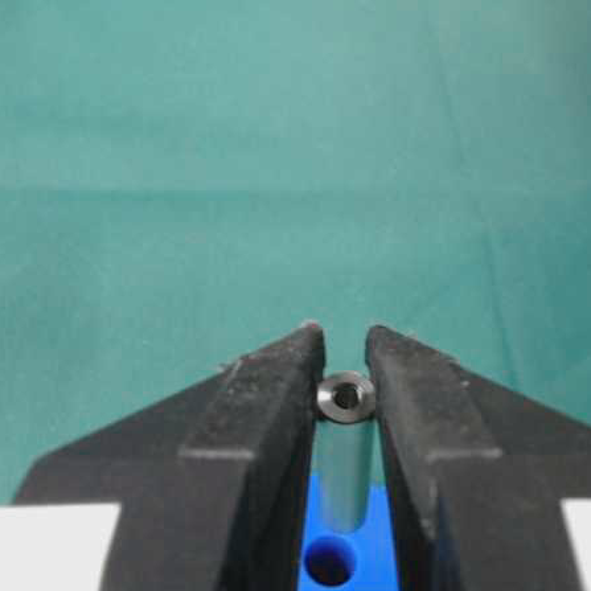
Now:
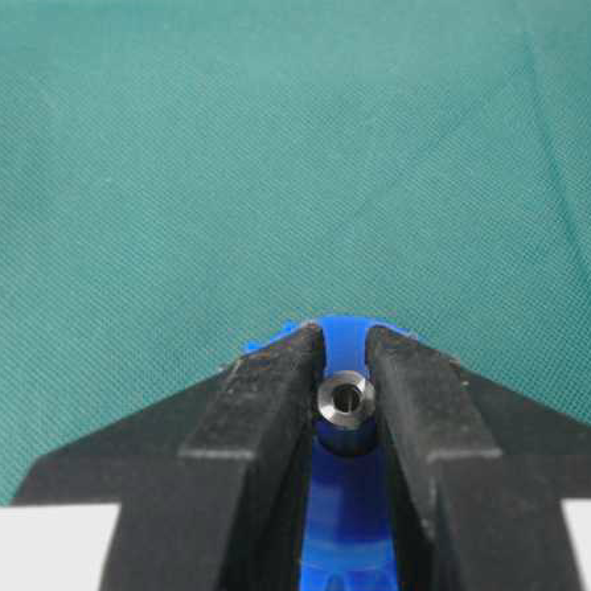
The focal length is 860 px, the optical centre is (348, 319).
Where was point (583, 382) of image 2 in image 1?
hidden
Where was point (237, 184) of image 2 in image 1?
[248, 349]
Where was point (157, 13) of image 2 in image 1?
[189, 204]
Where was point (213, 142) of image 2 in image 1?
[230, 313]
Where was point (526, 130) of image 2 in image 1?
[483, 310]
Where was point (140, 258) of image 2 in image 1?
hidden
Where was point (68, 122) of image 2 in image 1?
[114, 293]
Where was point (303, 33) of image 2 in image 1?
[306, 224]
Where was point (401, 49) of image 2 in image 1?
[384, 239]
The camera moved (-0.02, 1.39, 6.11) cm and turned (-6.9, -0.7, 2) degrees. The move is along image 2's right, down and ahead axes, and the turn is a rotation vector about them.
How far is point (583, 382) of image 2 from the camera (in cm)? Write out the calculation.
In image 1: hidden, so can't triangulate
Depth ≈ 23.0 cm
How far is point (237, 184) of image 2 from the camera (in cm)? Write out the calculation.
In image 1: (248, 349)
Lens distortion: small
With the camera's turn undone = (248, 349) rotated by (6.9, 0.7, -2) degrees = (258, 249)
Parallax in y = 249 - 184 = 65 px
Pixels from centre = 249 - 319 = -70 px
Depth = (focal length · move down - pixels from centre · move ahead) / parallax = (860 · 1.39 - (-70) · 6.11) / 65 = (1195.4 - (-427.7)) / 65 = 1623.1 / 65 = 25.0 cm
